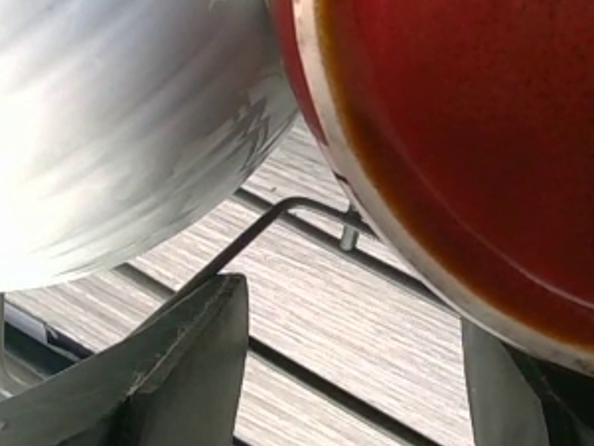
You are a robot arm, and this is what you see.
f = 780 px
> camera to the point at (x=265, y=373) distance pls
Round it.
25 cm
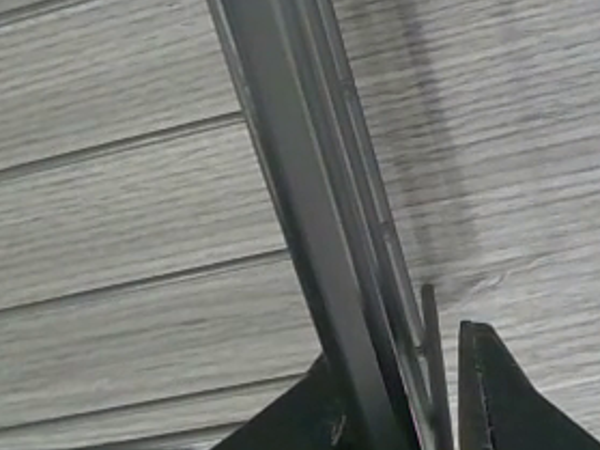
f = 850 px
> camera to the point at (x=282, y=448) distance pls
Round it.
9 cm
